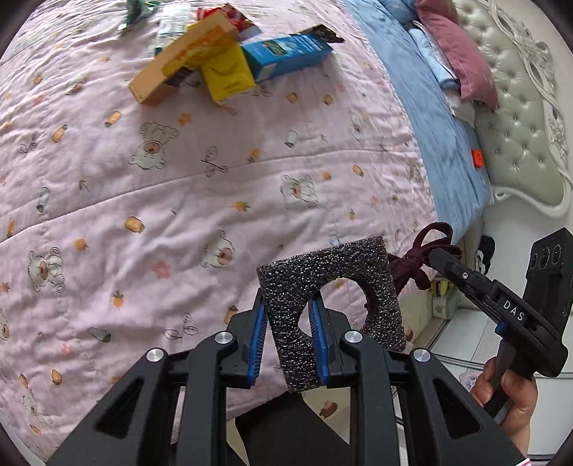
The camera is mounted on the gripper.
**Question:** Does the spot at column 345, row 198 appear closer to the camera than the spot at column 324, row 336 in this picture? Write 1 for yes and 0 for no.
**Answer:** 0

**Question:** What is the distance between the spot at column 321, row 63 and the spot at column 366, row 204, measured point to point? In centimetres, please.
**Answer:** 27.2

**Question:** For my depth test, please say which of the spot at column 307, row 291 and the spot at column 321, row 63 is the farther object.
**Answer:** spot at column 321, row 63

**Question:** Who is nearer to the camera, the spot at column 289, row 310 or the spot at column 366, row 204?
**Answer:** spot at column 289, row 310

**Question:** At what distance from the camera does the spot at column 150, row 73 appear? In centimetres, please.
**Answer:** 16.0

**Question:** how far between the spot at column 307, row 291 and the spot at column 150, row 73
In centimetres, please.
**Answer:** 25.1

